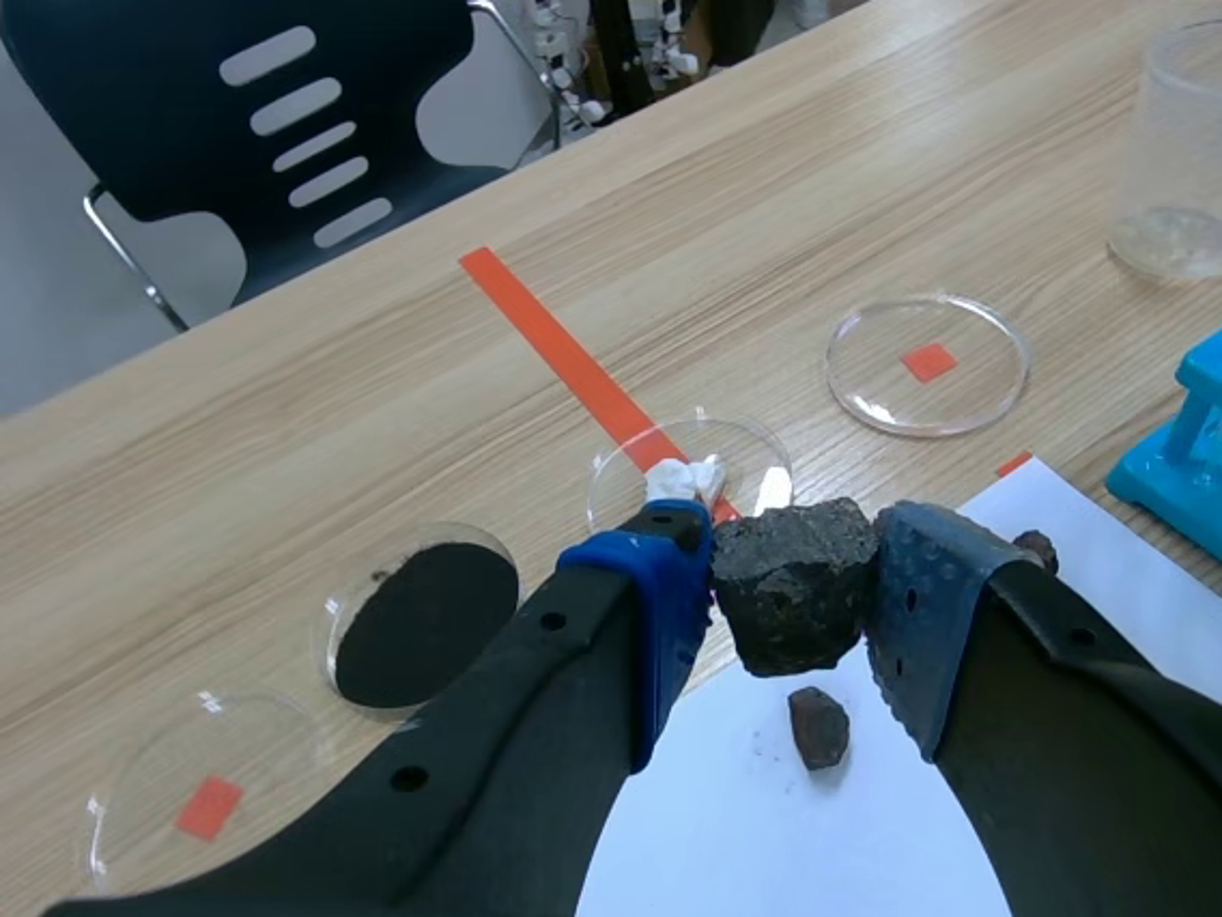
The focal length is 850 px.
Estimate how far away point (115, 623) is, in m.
0.379
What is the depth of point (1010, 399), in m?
0.380
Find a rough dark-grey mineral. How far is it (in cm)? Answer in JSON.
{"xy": [797, 565], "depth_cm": 12.8}
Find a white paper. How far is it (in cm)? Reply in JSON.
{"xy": [766, 894], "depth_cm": 27.2}
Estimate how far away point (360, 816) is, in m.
0.071
